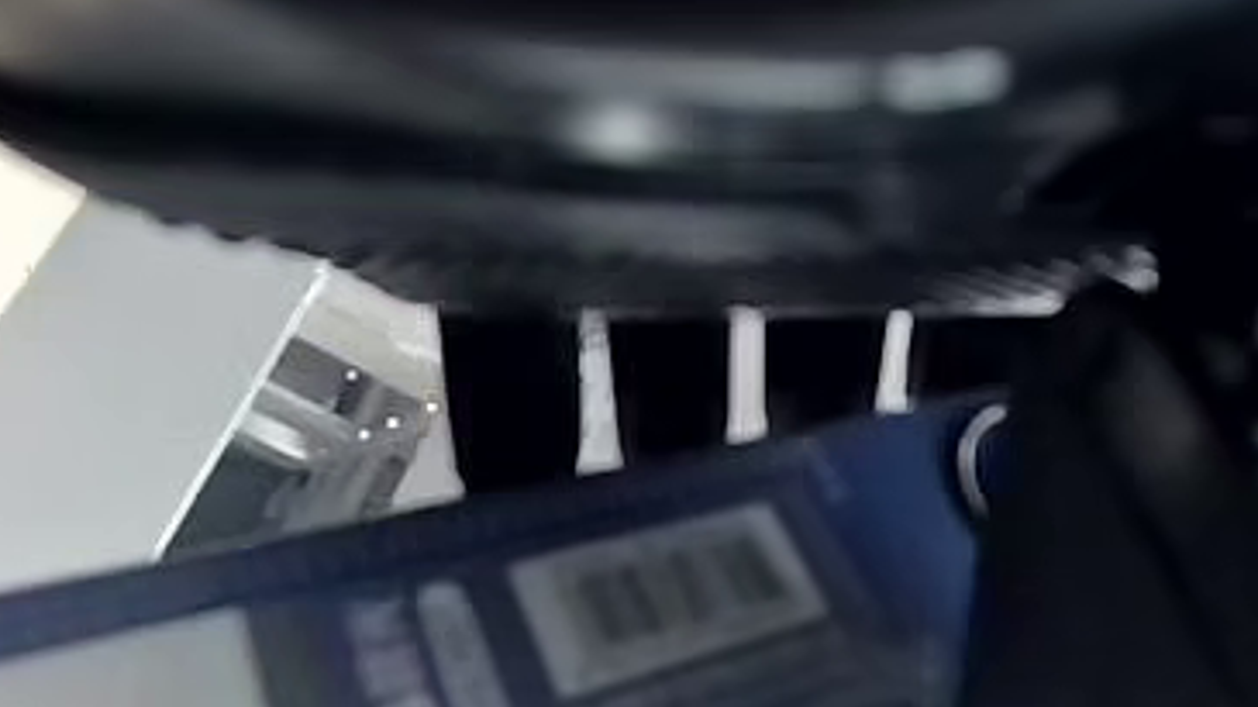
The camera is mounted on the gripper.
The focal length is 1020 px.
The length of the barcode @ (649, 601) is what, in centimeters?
My estimate is 2.3 centimeters.
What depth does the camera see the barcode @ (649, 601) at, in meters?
Around 0.085 meters.
